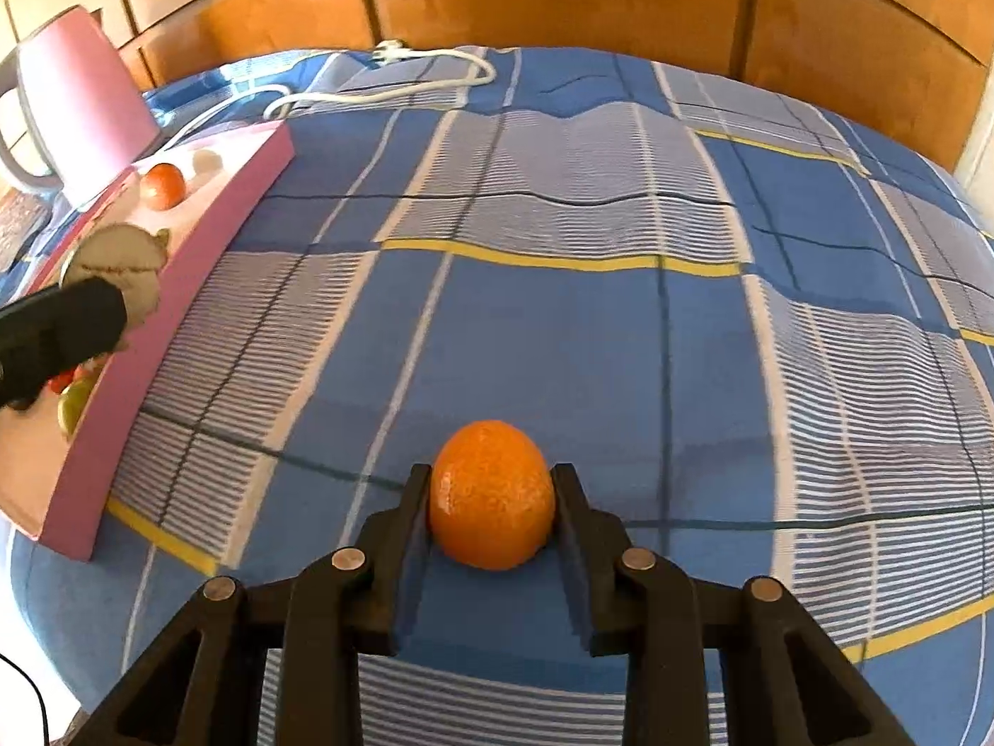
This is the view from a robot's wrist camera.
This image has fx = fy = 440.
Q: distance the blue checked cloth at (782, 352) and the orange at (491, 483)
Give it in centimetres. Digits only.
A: 12.8
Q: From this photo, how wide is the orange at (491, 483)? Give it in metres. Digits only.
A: 0.030
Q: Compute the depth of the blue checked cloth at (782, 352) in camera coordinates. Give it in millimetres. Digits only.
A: 144
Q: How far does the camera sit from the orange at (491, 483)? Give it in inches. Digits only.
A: 3.9
